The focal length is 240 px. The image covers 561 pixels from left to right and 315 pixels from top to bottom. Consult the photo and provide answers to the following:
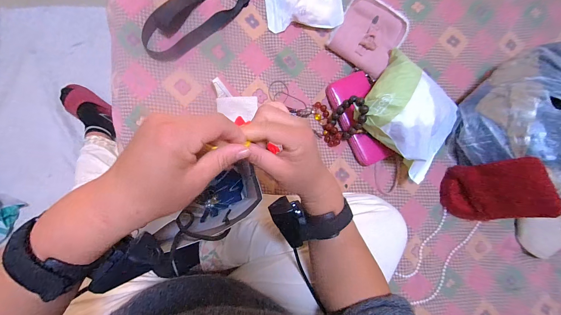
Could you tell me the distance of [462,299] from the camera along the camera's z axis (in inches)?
21.27

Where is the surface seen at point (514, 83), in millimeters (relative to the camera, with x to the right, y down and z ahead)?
(442, -139, 462)

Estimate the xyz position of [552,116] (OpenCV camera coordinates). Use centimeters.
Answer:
(48.2, -7.2, 43.3)

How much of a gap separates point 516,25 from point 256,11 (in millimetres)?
636

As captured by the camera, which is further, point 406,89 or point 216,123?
point 406,89

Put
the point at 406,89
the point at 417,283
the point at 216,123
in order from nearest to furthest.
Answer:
the point at 216,123, the point at 406,89, the point at 417,283

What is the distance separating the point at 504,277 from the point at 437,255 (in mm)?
175

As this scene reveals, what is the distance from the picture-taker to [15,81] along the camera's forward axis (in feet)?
2.903

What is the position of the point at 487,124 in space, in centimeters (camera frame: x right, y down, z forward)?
(40.3, -6.5, 47.6)

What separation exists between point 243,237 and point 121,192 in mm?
294

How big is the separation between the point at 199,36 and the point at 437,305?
75.7 cm

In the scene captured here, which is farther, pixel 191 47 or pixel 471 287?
pixel 471 287

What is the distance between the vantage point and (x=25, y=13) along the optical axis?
0.910 meters

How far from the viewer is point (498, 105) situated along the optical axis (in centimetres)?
46.8

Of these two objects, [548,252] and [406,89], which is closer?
[406,89]

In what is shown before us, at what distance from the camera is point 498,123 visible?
1.530ft

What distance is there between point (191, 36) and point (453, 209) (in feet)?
2.228

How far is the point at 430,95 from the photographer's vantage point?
0.463 metres

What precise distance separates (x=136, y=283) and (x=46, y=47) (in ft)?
3.307

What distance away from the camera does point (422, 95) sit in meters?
0.452

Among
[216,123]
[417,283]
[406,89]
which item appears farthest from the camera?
[417,283]

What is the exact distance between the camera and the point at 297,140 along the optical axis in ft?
0.795

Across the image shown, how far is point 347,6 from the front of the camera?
1.735ft
